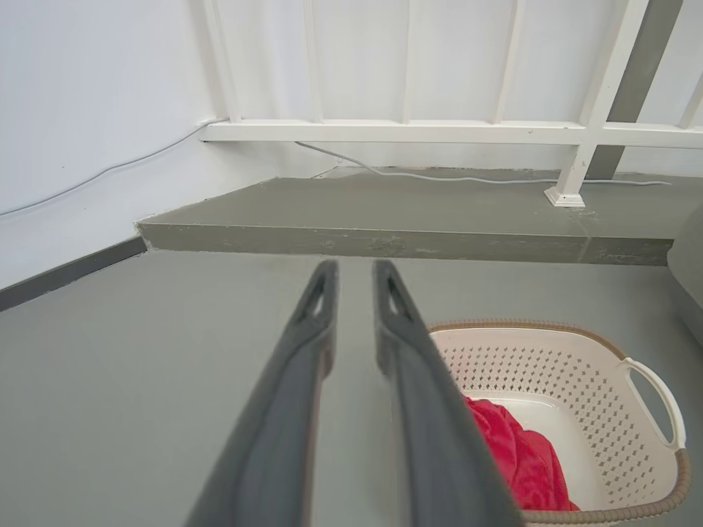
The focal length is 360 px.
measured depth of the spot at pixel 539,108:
84.7 cm
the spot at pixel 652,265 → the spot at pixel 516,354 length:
51.9 cm
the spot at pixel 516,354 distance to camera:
53.0 cm
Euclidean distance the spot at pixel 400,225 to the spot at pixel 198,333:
47.5 cm
